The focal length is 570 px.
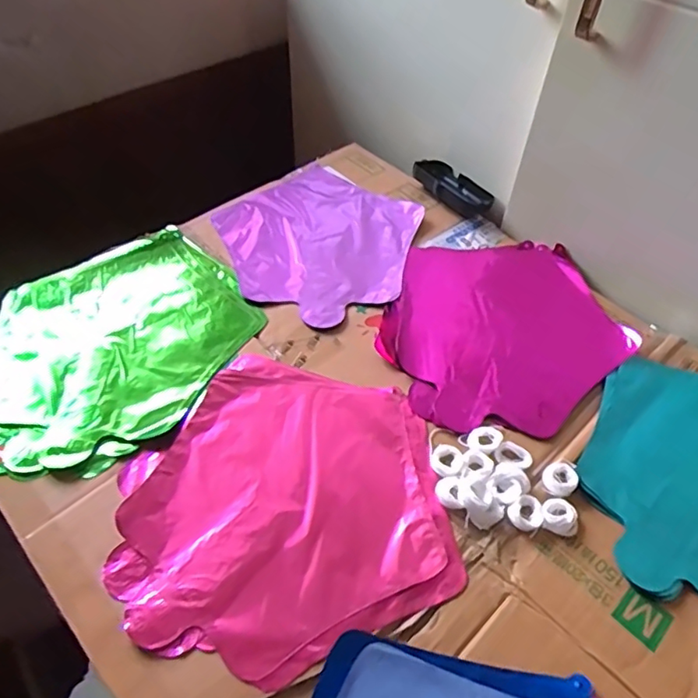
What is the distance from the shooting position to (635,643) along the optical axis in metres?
0.40

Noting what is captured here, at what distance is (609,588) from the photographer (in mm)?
418

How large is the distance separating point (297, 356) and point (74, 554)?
0.24 metres

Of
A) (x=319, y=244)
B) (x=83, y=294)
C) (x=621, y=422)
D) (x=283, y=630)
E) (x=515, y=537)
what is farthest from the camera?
(x=319, y=244)

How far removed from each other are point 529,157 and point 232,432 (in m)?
0.43

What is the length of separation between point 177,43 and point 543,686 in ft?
4.14

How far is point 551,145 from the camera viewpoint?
600mm

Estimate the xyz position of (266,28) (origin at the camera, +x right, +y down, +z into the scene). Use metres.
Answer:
(-0.195, -0.752, 1.339)

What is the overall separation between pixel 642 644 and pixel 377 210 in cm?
50.6

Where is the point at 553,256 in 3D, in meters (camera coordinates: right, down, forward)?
(0.234, -0.105, 0.652)

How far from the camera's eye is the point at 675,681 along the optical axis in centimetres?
38.1

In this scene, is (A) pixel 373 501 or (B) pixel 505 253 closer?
(A) pixel 373 501

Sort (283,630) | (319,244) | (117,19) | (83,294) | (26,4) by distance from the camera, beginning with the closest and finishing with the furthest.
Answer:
(283,630) → (83,294) → (319,244) → (26,4) → (117,19)

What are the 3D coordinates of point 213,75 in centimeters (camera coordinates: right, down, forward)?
(-23.9, -48.4, 100.9)

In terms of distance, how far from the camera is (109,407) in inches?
19.64

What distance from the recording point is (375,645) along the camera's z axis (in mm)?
386

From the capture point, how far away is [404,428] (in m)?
0.49

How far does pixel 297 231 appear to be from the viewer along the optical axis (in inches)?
26.36

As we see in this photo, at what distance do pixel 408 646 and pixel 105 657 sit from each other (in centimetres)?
20.3

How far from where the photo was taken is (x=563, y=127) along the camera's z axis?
586mm

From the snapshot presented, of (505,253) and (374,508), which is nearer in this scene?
(374,508)

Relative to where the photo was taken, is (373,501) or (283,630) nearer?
(283,630)

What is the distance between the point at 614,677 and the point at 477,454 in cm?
17.6
